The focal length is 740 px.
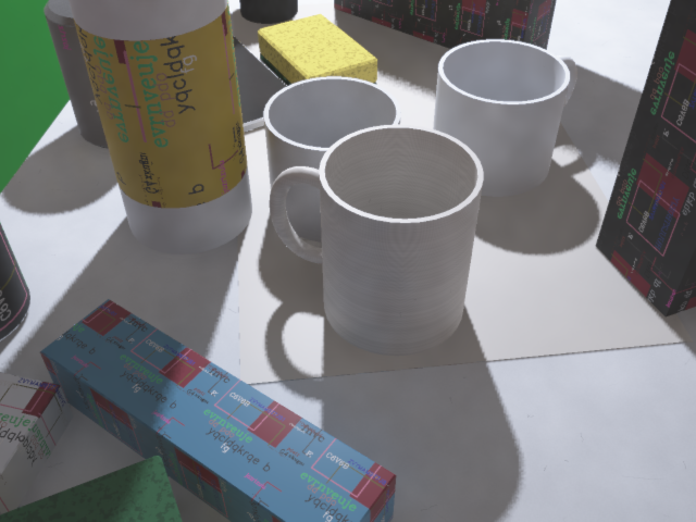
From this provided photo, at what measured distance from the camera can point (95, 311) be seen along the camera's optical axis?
40.6 cm

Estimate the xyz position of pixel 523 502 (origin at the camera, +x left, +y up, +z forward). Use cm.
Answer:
(-8.7, -12.0, 36.7)

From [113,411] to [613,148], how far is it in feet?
1.400

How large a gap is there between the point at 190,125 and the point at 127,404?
167mm

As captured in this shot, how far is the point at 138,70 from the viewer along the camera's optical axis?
404 mm

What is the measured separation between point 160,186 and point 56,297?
9.9 cm

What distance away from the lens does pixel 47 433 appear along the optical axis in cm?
38.0

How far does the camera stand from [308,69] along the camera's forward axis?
621 mm

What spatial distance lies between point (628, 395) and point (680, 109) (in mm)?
158

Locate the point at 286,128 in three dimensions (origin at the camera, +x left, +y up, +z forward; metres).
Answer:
(0.044, 0.094, 0.526)

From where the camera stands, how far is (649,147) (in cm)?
42.8

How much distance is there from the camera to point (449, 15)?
68.6cm

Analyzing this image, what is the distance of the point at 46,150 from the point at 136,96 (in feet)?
0.697

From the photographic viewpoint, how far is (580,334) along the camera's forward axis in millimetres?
446

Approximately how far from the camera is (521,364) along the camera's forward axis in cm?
43.0

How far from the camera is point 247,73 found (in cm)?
65.9

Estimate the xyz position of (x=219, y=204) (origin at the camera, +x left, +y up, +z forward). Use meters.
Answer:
(0.084, 0.037, 0.483)
